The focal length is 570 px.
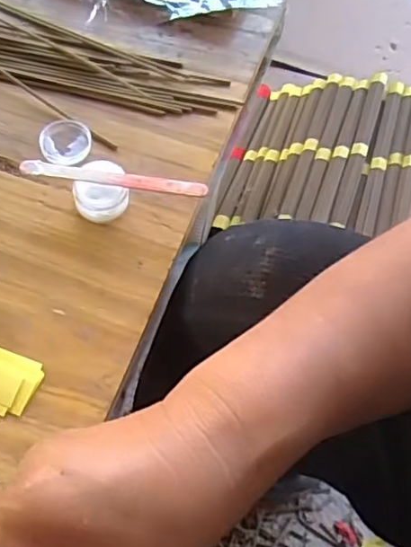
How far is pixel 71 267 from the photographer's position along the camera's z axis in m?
0.358

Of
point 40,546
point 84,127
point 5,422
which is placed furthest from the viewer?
point 84,127

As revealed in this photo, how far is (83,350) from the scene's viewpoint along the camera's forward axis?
0.332 meters

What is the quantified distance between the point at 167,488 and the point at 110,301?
16.3 centimetres

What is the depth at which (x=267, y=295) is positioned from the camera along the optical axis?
0.332 meters

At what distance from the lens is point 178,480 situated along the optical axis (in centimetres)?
20.6

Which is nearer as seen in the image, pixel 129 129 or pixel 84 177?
pixel 84 177

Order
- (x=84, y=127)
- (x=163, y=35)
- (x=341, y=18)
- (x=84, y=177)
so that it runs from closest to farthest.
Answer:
(x=84, y=177) < (x=84, y=127) < (x=163, y=35) < (x=341, y=18)

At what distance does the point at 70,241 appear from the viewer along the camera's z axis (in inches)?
14.45

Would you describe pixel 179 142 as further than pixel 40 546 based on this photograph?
Yes

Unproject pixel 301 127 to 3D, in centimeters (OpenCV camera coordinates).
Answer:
(14.3, -22.5, 89.3)

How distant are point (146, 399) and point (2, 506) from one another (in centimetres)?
18.8

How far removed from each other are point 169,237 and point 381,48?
89.0cm

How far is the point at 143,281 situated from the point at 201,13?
24.5cm

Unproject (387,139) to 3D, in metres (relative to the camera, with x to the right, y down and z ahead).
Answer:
(0.244, -0.185, 0.818)

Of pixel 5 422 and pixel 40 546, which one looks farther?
pixel 5 422

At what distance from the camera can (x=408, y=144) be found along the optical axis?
809 mm

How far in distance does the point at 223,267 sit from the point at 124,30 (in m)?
0.240

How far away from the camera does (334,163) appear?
811 mm

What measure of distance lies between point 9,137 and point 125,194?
114 mm

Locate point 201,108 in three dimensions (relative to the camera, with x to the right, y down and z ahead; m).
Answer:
(-0.004, -0.127, 0.432)

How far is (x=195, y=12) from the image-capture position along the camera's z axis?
46.0cm

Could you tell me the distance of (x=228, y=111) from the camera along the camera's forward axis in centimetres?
43.3
